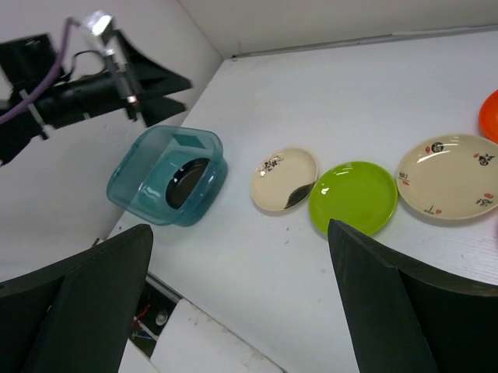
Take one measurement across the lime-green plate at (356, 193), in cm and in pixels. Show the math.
Real span ≈ 14.7 cm
Edge pixels: (310, 197), (397, 199)
Span in pixels = √((397 - 310)² + (199 - 197)²) = 87 px
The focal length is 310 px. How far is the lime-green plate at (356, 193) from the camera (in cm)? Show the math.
Depth = focal length × real span / span in pixels = 310 × 14.7 / 87 = 52.4 cm
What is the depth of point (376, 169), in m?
0.528
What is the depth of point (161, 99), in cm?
52.4
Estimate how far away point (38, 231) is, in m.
0.760
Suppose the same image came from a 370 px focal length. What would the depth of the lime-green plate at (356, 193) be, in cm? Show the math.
Depth = focal length × real span / span in pixels = 370 × 14.7 / 87 = 62.5 cm
